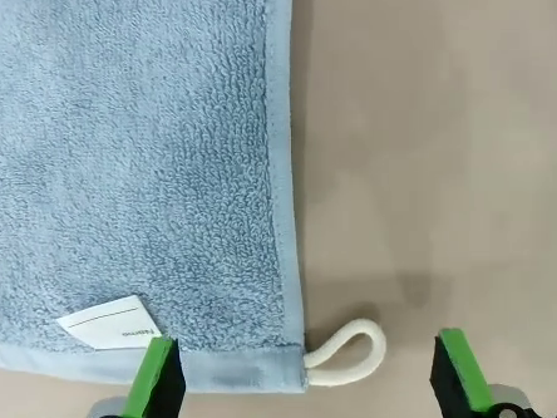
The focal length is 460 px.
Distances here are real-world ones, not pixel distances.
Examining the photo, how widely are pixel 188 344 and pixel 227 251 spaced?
0.141 ft

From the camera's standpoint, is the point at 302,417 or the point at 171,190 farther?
the point at 302,417

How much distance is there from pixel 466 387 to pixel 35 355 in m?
0.173

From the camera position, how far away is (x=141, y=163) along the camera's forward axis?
0.469ft

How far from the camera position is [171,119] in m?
0.138

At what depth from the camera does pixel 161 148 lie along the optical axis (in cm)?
14.1

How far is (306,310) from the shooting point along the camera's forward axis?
0.515 feet

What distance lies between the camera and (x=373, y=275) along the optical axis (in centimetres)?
15.1

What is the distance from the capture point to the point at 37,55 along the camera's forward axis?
133 mm

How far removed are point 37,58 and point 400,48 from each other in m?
0.118

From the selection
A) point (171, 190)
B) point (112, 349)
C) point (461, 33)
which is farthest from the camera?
point (112, 349)

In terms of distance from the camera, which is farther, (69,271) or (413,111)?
(69,271)

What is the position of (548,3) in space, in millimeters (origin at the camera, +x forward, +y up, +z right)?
(115, 66, 84)

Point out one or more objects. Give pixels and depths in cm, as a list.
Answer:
- small white label (109,325): 16.5 cm

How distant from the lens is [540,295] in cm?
14.9

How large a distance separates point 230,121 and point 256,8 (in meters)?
0.035

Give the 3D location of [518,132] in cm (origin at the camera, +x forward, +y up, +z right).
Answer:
(13.0, 2.5, 7.6)

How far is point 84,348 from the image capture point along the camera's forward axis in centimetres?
17.1
